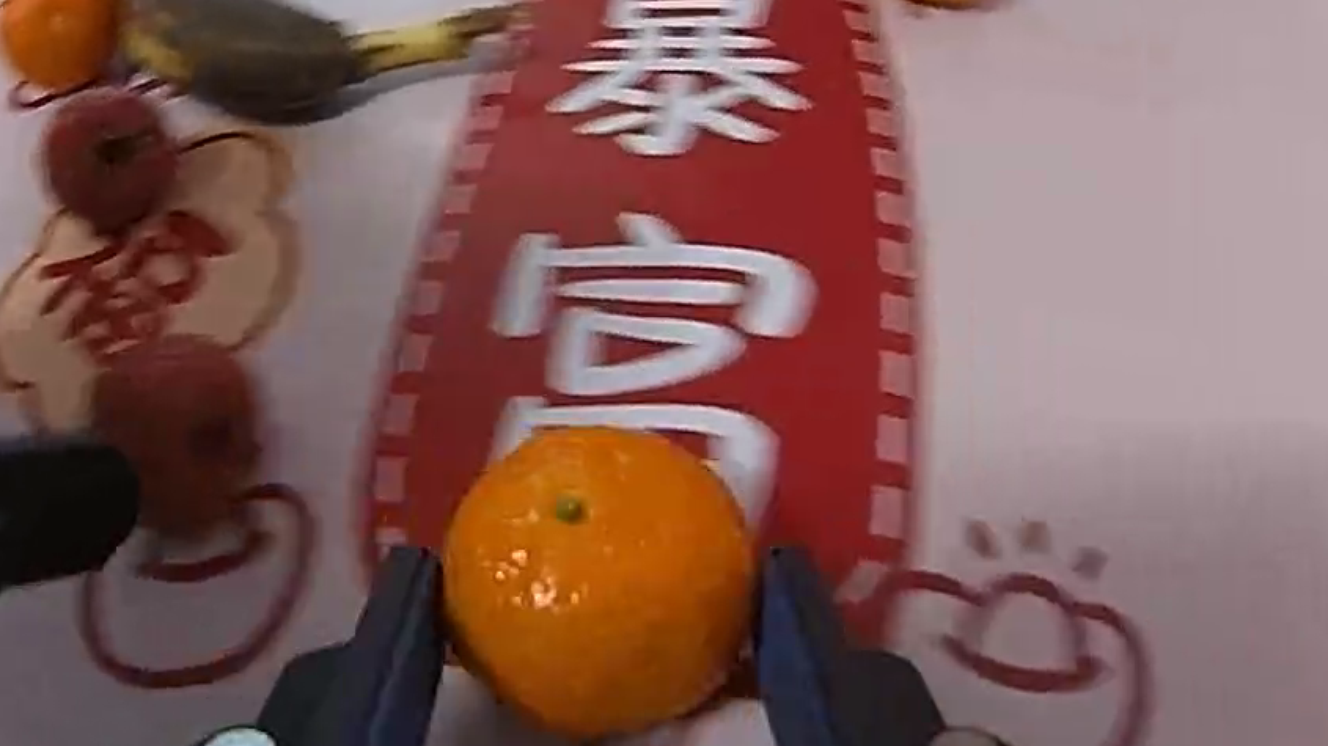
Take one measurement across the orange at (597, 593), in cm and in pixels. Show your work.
Real size ≈ 3.9 cm
Edge pixels: (597, 426), (597, 742)
Size in pixels = 742 - 426 = 316 px
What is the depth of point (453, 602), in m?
0.110
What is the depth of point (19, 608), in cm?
14.6
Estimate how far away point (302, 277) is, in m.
0.190
